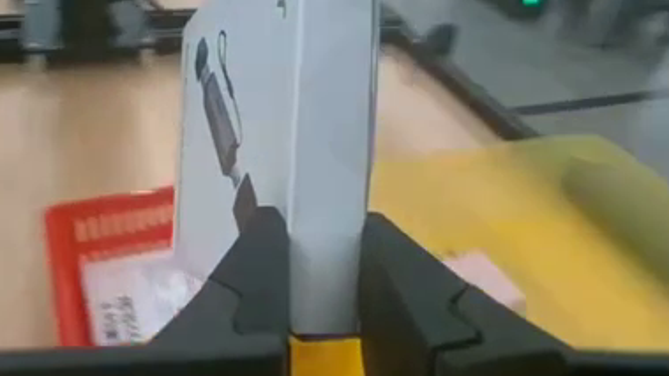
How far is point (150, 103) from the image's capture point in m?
0.521

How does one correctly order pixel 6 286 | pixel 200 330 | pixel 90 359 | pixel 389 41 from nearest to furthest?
pixel 90 359 → pixel 200 330 → pixel 6 286 → pixel 389 41

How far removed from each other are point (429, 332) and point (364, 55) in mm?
51

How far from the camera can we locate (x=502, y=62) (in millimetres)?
2855

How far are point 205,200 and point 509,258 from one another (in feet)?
1.080

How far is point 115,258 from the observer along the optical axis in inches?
13.56

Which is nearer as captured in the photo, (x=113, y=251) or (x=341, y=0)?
(x=341, y=0)

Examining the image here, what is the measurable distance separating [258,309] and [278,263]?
0.56 inches

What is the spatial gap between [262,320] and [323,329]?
1.29 inches

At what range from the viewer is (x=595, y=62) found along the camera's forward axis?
3.062 metres

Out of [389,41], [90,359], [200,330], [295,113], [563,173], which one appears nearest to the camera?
[90,359]

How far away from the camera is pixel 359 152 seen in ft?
0.331

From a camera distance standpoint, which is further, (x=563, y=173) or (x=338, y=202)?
(x=563, y=173)

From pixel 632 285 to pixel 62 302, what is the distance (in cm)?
39.5

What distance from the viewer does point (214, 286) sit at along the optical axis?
74mm

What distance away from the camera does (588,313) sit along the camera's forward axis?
422 mm

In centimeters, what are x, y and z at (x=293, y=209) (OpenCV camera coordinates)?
(-0.7, 0.4, 9.9)

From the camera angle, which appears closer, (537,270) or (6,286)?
(6,286)

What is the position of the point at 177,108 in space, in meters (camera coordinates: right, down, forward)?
(-0.147, -0.074, 0.521)

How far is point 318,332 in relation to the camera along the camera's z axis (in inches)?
3.84

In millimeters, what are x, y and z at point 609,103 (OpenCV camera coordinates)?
(1248, -392, 2755)

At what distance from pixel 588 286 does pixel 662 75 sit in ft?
10.087

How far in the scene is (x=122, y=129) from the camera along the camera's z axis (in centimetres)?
48.0
